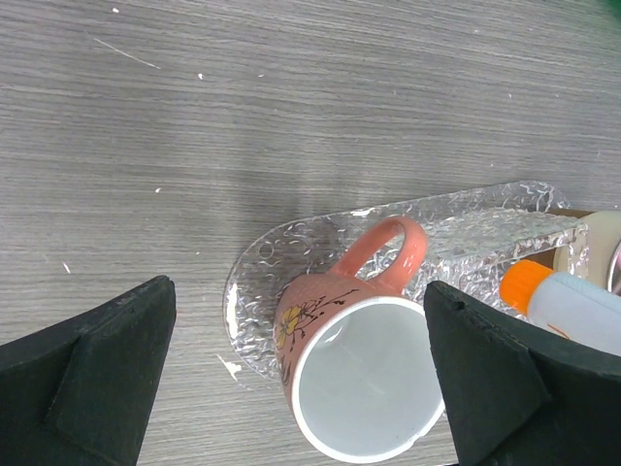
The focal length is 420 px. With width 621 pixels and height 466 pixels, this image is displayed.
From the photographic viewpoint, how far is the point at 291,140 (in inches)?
10.69

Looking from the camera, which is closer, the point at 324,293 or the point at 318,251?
the point at 324,293

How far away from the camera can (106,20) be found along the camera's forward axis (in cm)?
23.1

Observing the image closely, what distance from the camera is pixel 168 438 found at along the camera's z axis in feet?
0.909

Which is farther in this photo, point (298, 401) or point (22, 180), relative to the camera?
point (22, 180)

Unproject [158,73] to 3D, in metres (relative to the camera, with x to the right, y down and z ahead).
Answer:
(-0.089, -0.093, 0.243)

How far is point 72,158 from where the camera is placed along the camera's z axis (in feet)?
0.774

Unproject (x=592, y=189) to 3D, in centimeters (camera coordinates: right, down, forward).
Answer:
(23.7, -3.6, 35.3)

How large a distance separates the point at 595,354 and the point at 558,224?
0.187m

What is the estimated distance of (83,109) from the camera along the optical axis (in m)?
0.234

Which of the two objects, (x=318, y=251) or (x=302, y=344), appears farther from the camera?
(x=318, y=251)

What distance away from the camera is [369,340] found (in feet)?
0.857

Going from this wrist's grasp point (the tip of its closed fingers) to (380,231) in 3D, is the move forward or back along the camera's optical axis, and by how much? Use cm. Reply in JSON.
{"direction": "forward", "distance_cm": 9.4}

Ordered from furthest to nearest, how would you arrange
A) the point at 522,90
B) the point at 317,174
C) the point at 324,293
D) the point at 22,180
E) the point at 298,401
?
the point at 522,90 > the point at 317,174 > the point at 22,180 > the point at 324,293 > the point at 298,401

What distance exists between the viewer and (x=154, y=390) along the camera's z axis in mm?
129

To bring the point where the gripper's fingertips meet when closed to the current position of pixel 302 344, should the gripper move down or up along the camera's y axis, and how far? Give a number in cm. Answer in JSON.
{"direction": "down", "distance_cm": 2.9}

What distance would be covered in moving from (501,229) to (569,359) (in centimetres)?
19.3

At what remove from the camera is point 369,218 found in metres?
0.295

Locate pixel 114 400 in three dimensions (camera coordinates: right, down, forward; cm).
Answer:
(-4.8, 4.1, 10.0)

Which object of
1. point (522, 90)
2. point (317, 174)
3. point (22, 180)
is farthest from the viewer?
point (522, 90)

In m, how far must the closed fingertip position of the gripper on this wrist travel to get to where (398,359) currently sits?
0.111

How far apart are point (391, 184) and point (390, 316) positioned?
10.5 centimetres

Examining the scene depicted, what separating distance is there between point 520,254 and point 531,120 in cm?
14.6

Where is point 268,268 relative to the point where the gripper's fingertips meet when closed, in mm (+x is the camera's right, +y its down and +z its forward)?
(-24, 5, 129)

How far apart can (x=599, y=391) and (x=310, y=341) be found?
0.128 meters

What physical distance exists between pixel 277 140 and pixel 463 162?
14.1 cm

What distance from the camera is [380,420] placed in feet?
0.706
